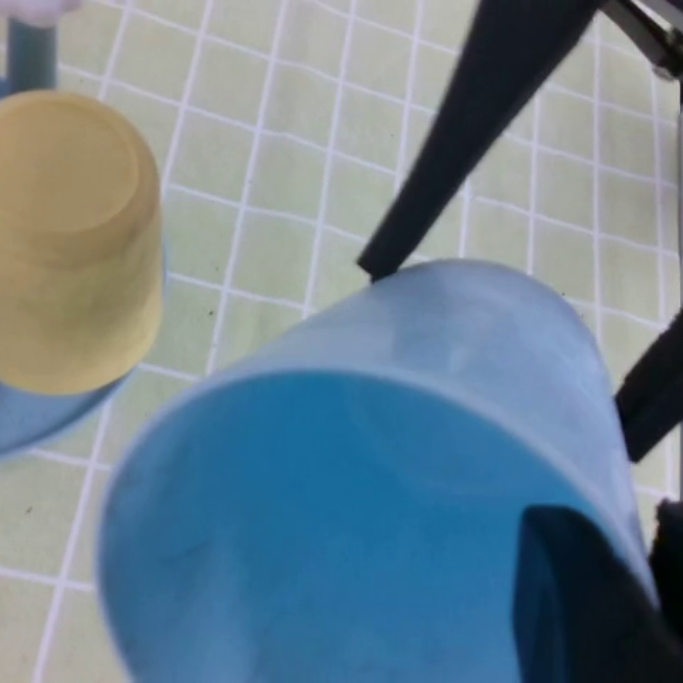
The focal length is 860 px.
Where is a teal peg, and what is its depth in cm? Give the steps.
Position in the image: (32, 49)
Opposite edges: (7, 56), (56, 56)
Span in the image = 56 - 7 = 49 px
Actual span ≈ 1.7 cm
Depth = focal length * actual span / span in the image = 860 * 1.7 / 49 = 29.8 cm
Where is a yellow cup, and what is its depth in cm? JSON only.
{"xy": [57, 242], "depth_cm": 25.4}
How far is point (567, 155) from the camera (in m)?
0.527
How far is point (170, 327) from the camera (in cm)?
41.6
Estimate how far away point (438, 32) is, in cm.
54.9
